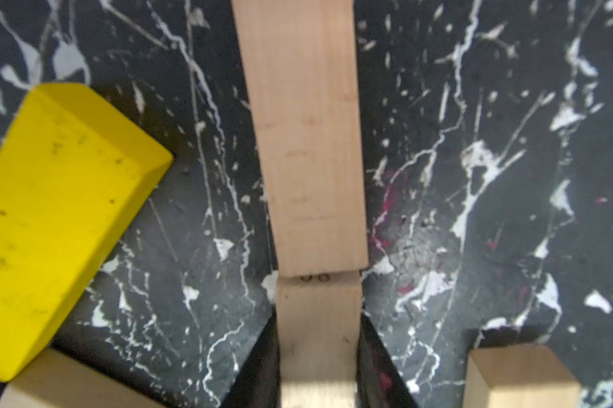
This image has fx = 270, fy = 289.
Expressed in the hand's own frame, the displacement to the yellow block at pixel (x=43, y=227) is 7.2 centimeters to the left, 4.7 centimeters up and 0.6 centimeters back.
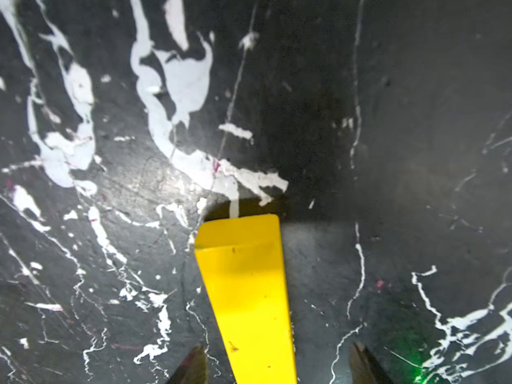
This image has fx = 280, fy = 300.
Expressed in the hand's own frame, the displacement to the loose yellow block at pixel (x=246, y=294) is 1.4 centimeters to the left, 1.3 centimeters up and 1.6 centimeters forward.
